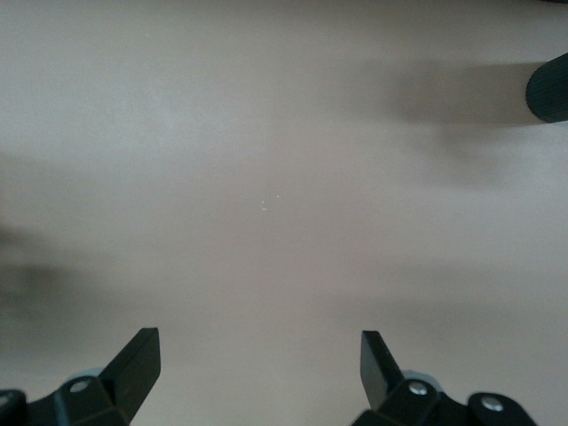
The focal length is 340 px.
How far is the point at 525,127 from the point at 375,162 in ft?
0.805

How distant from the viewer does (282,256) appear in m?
0.588

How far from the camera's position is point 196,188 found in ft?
1.903

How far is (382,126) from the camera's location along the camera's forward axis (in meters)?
0.556

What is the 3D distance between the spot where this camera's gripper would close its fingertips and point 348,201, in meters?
0.432

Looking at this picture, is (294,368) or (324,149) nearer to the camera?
(324,149)

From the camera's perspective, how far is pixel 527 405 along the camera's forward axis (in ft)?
1.978

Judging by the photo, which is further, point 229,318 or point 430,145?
point 229,318

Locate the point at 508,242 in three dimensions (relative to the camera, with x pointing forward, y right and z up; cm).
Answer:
(57.0, 37.3, -4.7)

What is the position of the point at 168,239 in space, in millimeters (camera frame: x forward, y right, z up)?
(593, -204, -43)

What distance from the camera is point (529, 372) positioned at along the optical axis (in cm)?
59.5

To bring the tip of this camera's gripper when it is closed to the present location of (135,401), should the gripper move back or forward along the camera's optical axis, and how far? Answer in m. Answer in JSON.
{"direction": "back", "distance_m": 0.040}

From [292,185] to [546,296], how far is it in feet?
1.547

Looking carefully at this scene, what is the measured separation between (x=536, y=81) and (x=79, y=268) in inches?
31.80

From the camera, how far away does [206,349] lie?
2.017ft

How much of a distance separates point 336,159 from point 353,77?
132 mm

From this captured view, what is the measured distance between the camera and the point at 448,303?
0.587m

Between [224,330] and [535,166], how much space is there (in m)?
0.591

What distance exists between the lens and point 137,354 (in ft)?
0.417

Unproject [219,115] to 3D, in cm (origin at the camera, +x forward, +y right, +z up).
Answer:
(56.4, -10.9, 16.2)

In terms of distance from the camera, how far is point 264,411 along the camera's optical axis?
625 mm

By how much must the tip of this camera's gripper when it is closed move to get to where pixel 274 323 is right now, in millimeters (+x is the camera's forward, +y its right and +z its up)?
(440, -9, -132)

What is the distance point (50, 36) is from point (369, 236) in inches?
24.50

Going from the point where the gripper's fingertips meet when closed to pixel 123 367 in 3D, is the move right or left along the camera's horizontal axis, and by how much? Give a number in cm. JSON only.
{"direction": "left", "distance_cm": 4.5}

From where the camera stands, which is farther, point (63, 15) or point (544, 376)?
point (544, 376)
